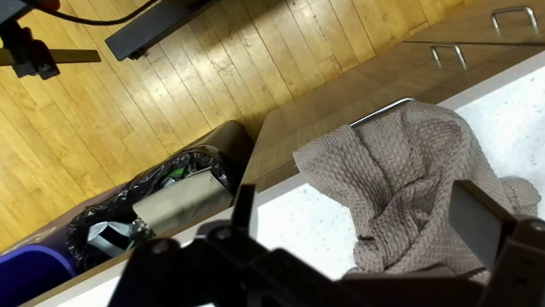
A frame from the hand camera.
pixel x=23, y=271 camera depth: 0.84 metres
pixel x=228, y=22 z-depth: 1.08 metres
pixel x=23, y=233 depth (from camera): 1.35 metres
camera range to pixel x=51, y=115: 1.22 metres
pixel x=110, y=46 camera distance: 1.07 metres
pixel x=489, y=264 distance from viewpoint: 0.13 metres
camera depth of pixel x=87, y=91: 1.18 metres
